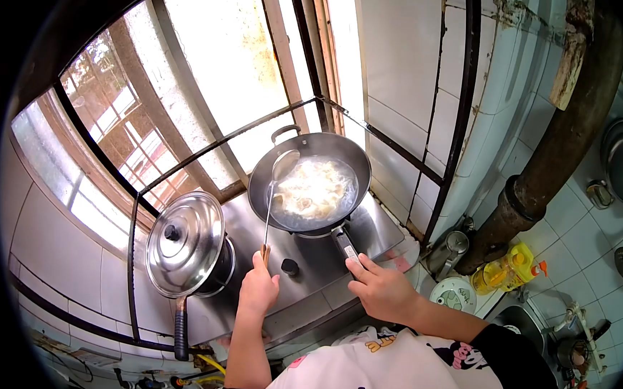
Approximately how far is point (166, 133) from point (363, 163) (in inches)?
23.61

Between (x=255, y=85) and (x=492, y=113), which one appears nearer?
(x=492, y=113)

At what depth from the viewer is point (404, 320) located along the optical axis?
0.279m

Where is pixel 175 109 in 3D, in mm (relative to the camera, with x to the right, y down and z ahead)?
(-423, -258, 553)

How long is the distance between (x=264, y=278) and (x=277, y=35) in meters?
0.659

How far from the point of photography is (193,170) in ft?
2.370

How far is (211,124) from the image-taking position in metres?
0.630

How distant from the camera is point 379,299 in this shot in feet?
0.966

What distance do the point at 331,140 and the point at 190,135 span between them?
450 millimetres

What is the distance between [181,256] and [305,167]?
1.448 ft

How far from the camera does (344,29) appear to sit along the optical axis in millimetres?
522

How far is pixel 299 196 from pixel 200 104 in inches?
16.40

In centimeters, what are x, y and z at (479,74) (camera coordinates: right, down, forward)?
(23.1, -17.4, 21.1)

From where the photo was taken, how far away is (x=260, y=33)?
1.740 ft

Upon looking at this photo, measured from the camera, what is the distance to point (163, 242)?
51.6cm

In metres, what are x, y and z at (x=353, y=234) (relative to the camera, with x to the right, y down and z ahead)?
(0.123, 0.119, 0.638)

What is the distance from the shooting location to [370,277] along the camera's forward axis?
13.08 inches

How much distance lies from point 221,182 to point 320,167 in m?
0.420

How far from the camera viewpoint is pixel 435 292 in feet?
2.071
